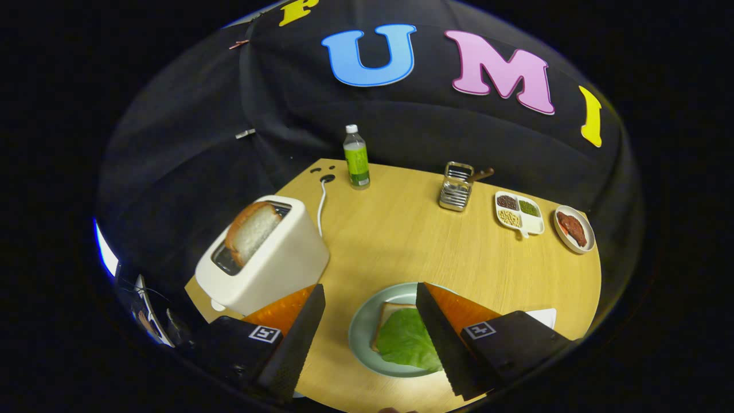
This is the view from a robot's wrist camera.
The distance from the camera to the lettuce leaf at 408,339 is 21.4 centimeters.
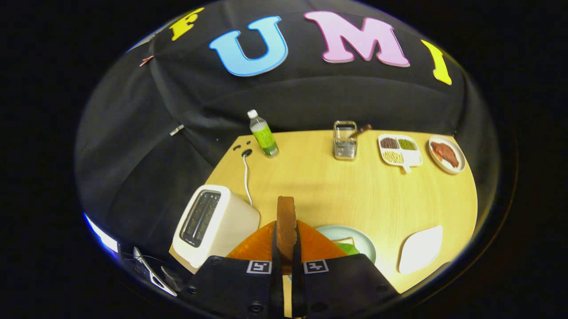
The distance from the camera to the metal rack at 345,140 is 42.1 centimeters.
